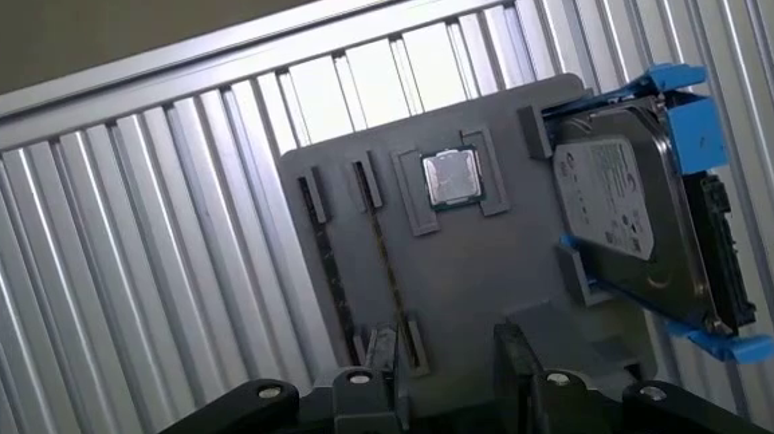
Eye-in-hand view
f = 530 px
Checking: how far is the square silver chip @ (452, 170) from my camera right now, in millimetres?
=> Roughly 335 mm.
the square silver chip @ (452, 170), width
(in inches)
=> About 1.3 in.
